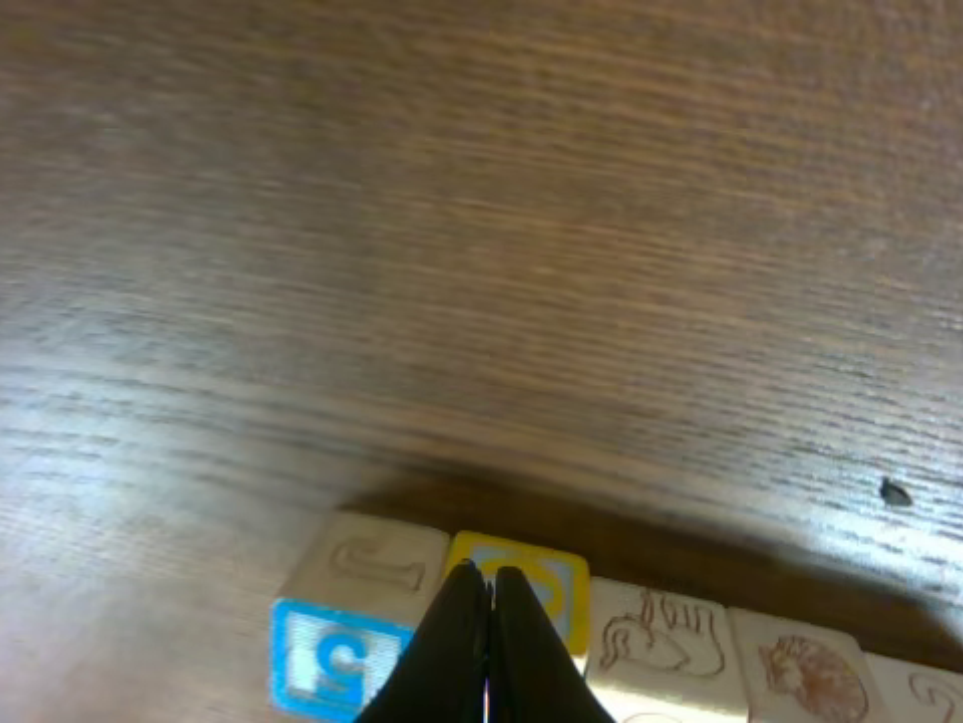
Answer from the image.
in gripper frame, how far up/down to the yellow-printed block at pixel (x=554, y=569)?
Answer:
2.5 centimetres down
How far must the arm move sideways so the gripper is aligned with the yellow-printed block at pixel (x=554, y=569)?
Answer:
1.5 centimetres to the right
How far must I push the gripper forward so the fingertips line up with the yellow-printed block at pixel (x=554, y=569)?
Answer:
3.4 centimetres
